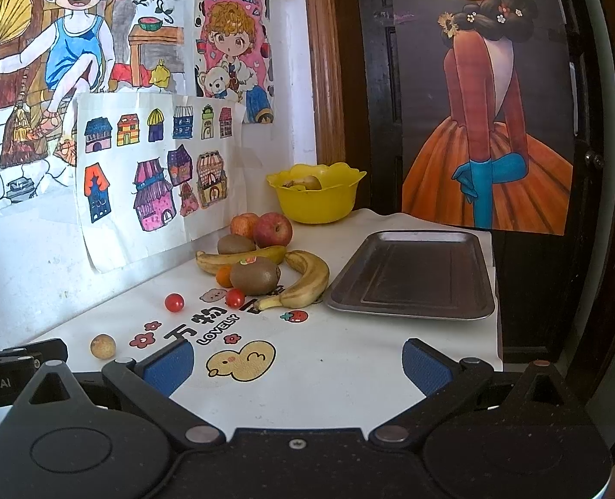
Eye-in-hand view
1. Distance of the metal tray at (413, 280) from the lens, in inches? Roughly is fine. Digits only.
17
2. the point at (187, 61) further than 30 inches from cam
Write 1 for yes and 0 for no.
0
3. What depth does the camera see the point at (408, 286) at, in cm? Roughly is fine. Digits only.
43
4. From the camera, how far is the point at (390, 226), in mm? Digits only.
691
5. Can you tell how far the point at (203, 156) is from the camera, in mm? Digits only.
569
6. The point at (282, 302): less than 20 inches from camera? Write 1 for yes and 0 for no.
1
